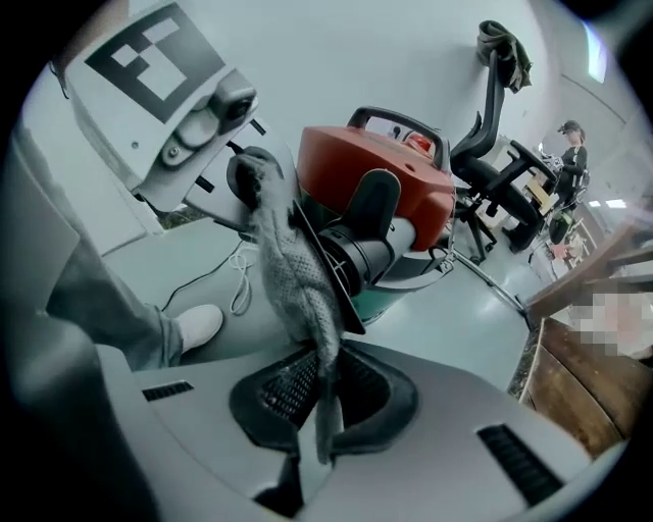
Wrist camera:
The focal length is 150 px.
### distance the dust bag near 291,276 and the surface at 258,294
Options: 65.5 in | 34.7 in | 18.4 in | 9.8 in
18.4 in

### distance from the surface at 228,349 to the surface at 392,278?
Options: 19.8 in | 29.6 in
19.8 in

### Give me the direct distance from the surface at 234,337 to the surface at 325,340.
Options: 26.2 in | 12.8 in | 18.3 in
18.3 in

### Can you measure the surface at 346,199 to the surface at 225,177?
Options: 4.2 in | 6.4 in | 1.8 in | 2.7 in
4.2 in

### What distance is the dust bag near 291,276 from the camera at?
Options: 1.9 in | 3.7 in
3.7 in

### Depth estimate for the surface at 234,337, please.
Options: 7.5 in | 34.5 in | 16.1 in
16.1 in

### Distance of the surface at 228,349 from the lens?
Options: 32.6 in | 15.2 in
15.2 in

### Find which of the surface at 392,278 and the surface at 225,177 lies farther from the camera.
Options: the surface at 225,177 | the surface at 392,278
the surface at 392,278

